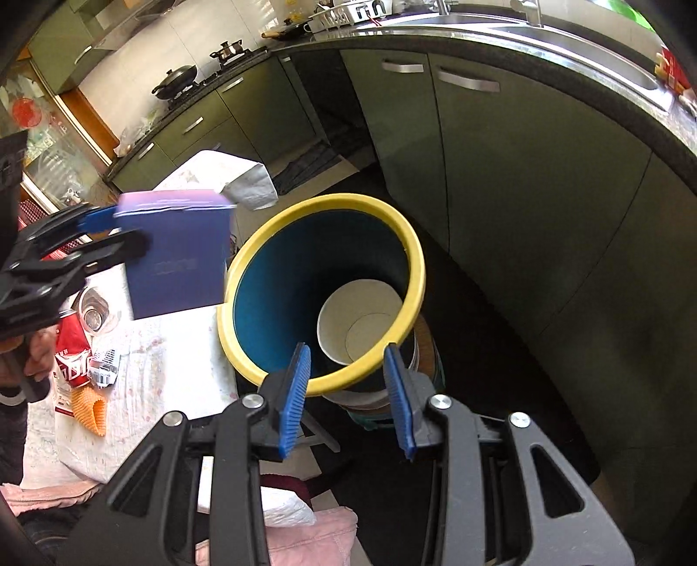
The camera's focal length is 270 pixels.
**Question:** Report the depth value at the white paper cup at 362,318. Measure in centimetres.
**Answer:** About 40.2 centimetres.

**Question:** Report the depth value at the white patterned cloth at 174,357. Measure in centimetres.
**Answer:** About 22.1 centimetres.

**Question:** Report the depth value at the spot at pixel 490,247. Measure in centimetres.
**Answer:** About 59.0 centimetres.

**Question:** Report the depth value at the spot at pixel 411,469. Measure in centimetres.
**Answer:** About 63.0 centimetres.

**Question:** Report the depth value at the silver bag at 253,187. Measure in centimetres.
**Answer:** About 55.6 centimetres.

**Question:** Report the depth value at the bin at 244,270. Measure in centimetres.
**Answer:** About 32.0 centimetres.

